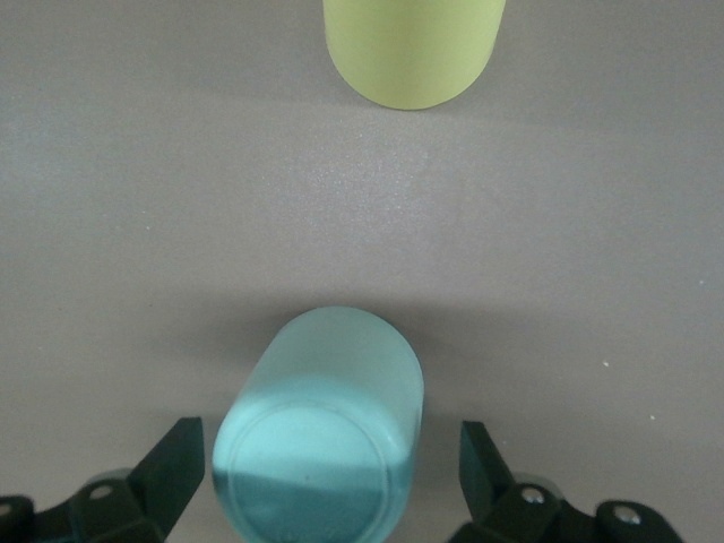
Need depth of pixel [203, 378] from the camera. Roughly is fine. 0.20 meters
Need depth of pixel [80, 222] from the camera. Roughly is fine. 0.20 meters
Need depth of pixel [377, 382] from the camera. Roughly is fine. 0.13 meters
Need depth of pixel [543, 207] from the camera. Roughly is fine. 0.19 meters
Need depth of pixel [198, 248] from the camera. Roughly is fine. 0.20 meters
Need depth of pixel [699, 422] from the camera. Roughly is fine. 0.19 meters
